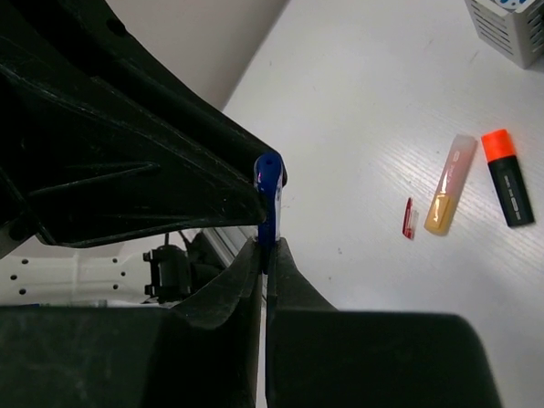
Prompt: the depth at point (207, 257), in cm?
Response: 64.7

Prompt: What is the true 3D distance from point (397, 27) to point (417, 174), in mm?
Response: 223

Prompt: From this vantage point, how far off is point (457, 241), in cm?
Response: 39.9

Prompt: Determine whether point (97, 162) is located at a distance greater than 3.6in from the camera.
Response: Yes.

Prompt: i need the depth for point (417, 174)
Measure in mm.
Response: 443

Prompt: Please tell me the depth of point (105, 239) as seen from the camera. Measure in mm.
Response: 127

